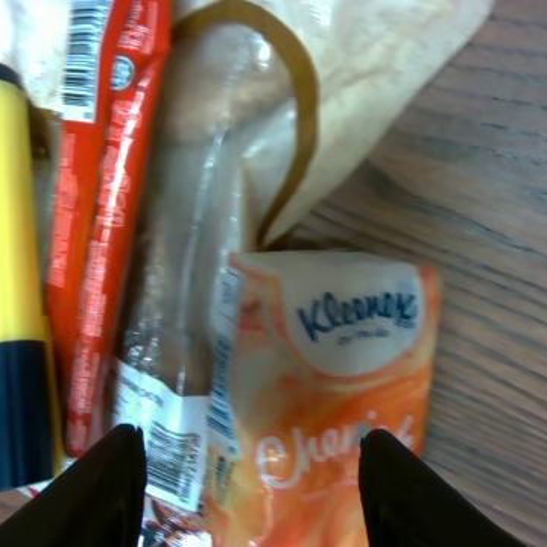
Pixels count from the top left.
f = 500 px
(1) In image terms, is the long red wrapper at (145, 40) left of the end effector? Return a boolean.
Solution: True
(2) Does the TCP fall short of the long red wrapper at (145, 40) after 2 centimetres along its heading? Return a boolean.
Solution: True
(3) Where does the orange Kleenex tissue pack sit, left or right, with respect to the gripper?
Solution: Right.
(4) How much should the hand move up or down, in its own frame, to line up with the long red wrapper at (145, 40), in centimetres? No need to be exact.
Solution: 7 centimetres up.
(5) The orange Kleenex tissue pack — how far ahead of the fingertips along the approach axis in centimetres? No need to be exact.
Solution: About 2 centimetres.
